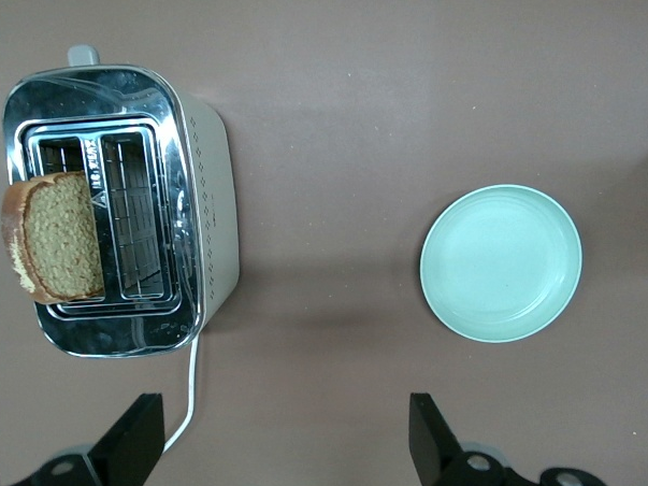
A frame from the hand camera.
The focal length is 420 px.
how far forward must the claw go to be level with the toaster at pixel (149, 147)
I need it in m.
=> approx. 0.184m
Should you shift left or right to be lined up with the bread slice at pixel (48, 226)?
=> left
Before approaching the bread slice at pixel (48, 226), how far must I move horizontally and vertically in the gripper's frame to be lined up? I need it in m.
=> left: 0.198m / up: 0.062m
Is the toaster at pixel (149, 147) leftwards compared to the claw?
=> yes
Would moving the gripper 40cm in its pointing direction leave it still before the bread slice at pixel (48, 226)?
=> no
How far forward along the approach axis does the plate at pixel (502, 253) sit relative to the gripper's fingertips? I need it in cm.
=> approx. 36.5cm
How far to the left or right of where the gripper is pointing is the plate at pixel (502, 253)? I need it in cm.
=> right: 24.8cm
